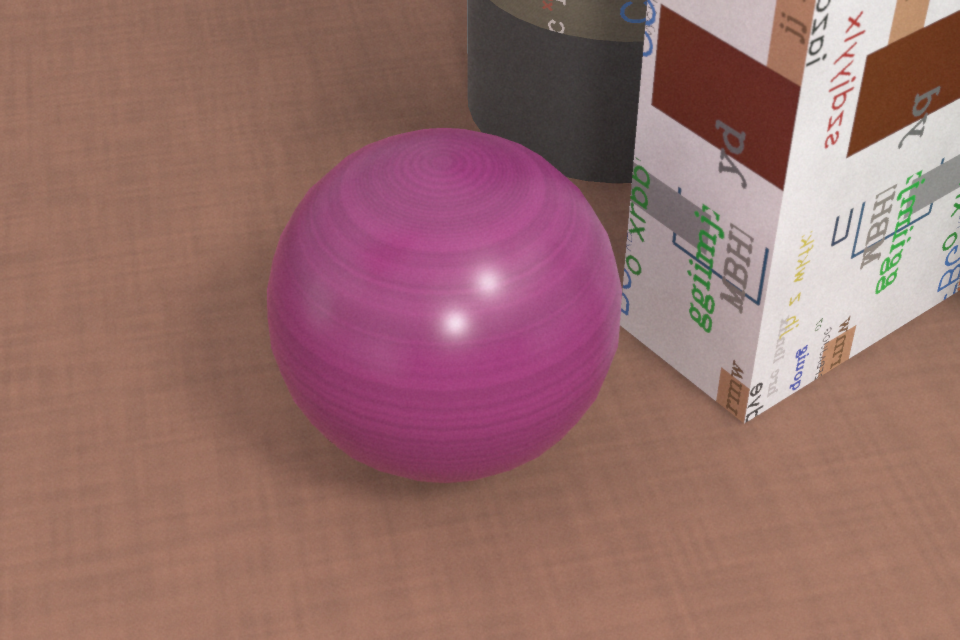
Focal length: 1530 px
* **distance the ball at 444,305 to pixel 554,418 (inches):** 1.3
* **pixel 227,148 camera depth (inches):** 15.1
* **depth reading for the ball at 444,305 (inches):** 10.1
* **pixel 330,339 depth (inches):** 10.3
* **pixel 699,247 distance to camera (inches):** 11.8
* **pixel 98,305 distance from lens (inches):** 13.3
